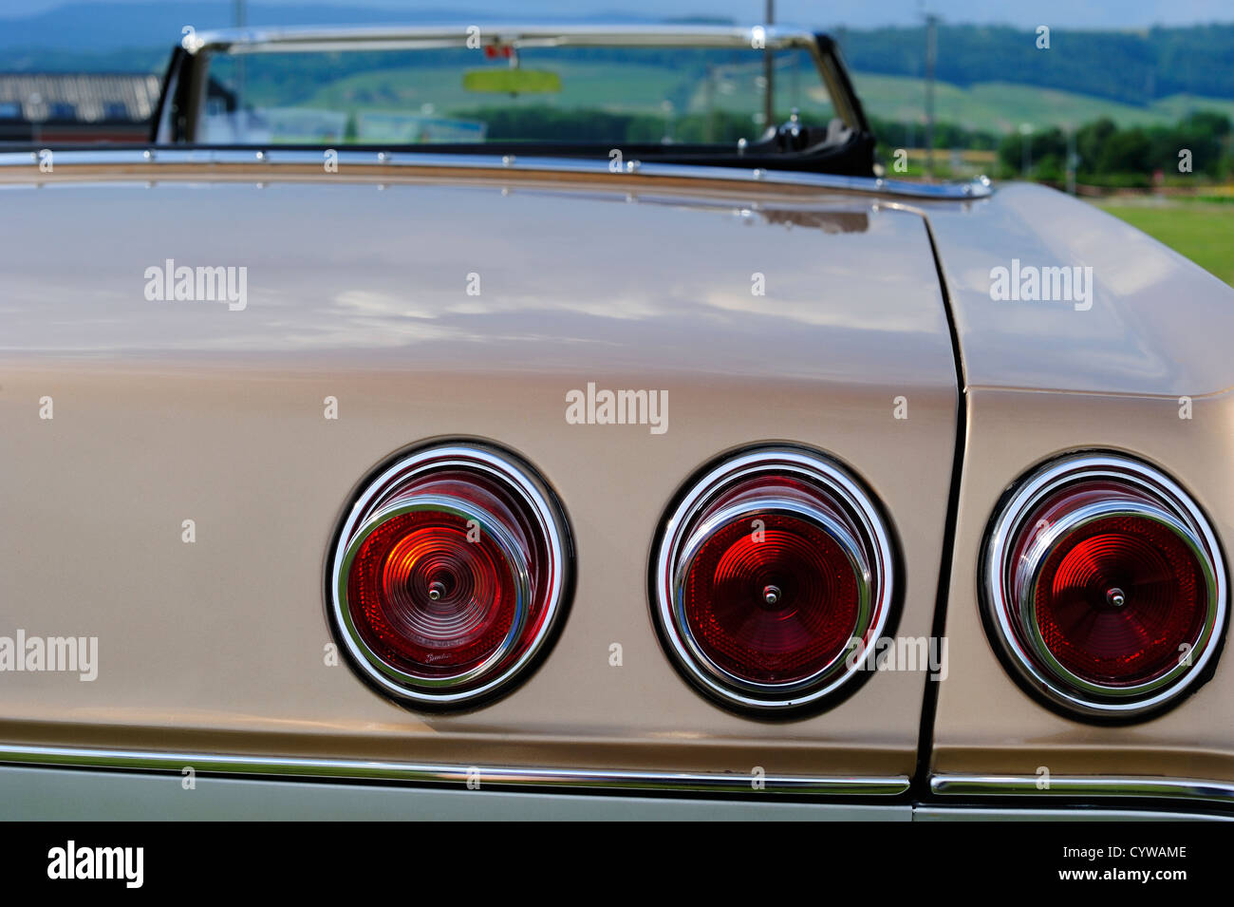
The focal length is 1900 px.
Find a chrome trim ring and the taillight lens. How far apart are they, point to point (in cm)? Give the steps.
Chrome trim ring: at (699, 531), depth: about 107.5 cm
Taillight lens: at (449, 574), depth: about 108.7 cm
Offset in the image plane: about 14.4 cm
Depth offset = 108.7 - 107.5 = 1.2 cm
Straight-line distance = sqrt(offset in the image plane^2 + depth offset^2) = sqrt(14.4^2 + 1.2^2) = 14.4 cm
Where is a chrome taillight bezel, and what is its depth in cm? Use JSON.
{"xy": [395, 503], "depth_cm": 107.0}
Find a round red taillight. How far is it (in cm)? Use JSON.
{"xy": [772, 579], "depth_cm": 108.4}
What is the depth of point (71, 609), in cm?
110.7
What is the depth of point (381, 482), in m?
1.092
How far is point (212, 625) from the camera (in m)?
1.105
